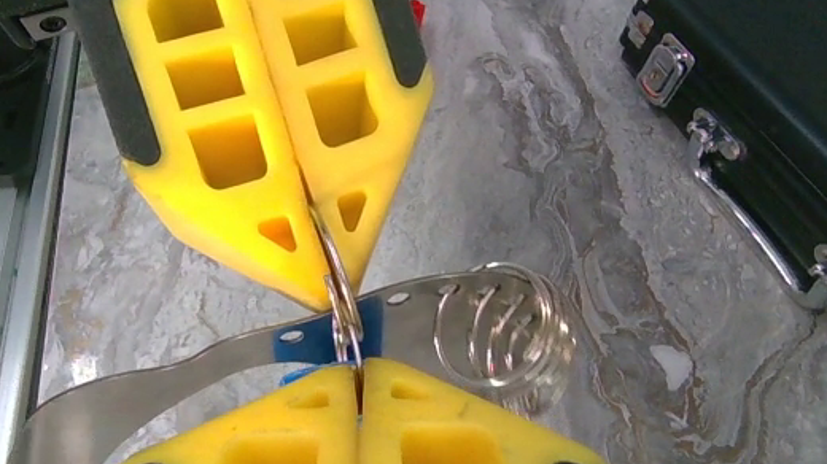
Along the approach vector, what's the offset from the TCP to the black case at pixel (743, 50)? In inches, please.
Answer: I'd say 10.2 inches.
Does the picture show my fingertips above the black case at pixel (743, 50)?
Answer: No.
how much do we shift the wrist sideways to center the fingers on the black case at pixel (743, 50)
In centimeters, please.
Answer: Something like 21.4 centimeters to the right.
